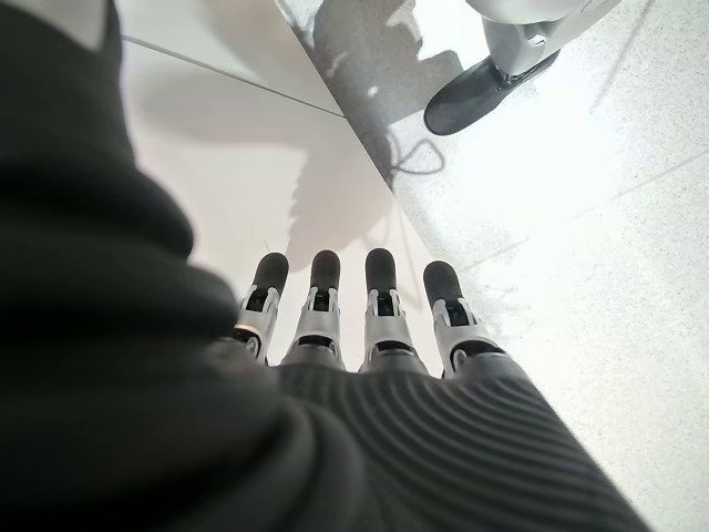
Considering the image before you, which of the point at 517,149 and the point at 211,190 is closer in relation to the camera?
the point at 211,190

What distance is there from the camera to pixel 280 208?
20.4 centimetres

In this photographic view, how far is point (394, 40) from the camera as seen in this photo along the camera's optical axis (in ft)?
1.574

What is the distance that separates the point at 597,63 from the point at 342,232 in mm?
448

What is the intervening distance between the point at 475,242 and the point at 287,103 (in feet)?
1.240

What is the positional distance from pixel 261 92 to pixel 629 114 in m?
0.484

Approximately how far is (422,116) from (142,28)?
426 millimetres

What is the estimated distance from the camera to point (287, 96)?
12.58 inches

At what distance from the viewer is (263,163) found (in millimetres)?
213

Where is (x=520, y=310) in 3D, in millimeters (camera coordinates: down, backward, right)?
(68, -542, 315)

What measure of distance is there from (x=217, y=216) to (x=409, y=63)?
464mm

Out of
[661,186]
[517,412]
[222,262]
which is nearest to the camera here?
[517,412]

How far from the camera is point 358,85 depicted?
0.514 meters

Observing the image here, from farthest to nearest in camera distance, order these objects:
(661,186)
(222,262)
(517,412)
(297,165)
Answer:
(661,186) > (297,165) > (222,262) > (517,412)

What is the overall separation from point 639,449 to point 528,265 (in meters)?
0.343

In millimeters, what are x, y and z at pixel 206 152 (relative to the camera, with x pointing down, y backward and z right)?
(-60, -170, -61)

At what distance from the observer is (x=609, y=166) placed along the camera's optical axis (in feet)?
1.500

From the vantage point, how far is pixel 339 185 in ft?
1.029

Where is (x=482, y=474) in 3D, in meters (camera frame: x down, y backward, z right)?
(0.032, -0.052, 0.025)

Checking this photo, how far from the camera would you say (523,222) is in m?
0.511

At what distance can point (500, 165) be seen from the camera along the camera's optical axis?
0.501m

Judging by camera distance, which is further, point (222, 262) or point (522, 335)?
point (522, 335)

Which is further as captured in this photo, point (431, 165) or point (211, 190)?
point (431, 165)
